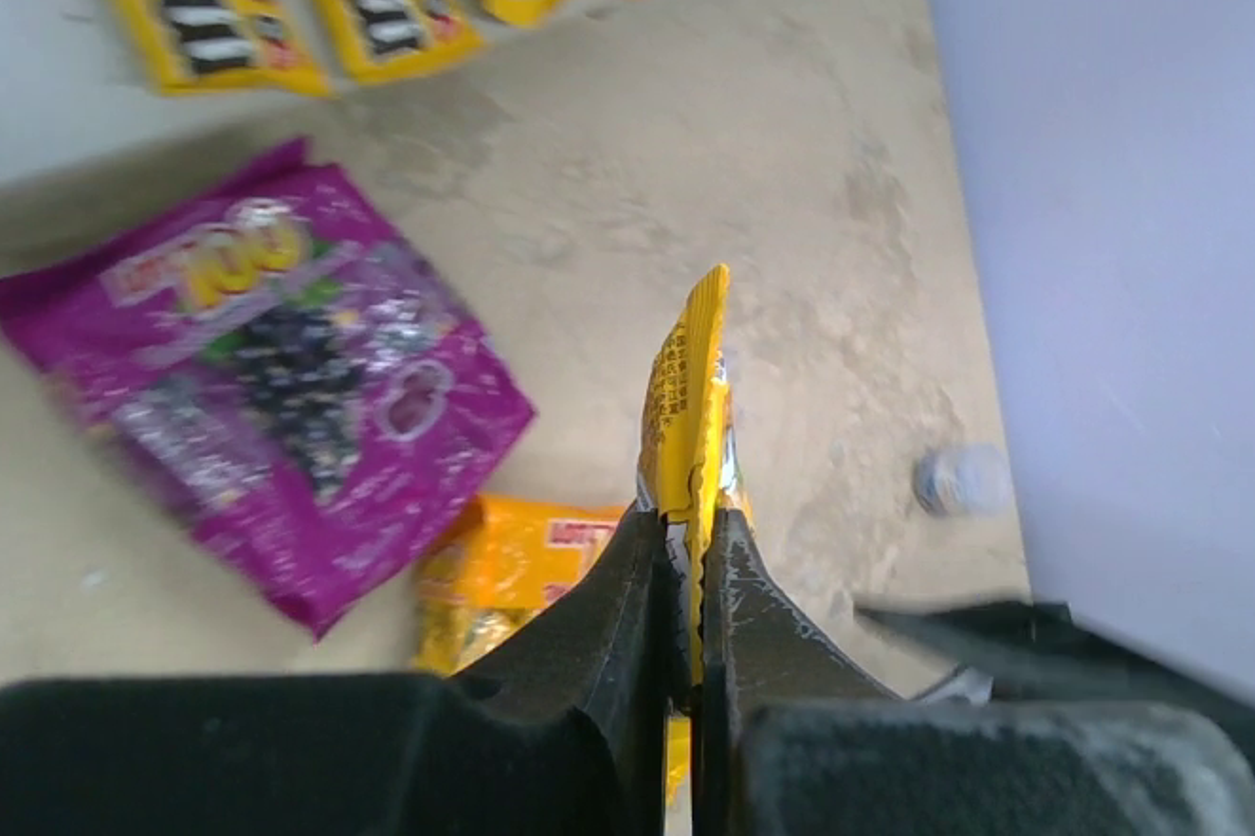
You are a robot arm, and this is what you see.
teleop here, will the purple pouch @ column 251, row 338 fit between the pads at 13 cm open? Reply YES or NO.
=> NO.
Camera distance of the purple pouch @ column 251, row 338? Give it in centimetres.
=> Approximately 31.5 cm.
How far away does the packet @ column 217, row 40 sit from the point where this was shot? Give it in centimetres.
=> Approximately 28.1 cm.
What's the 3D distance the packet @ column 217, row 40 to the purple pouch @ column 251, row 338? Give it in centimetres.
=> Approximately 10.8 cm.
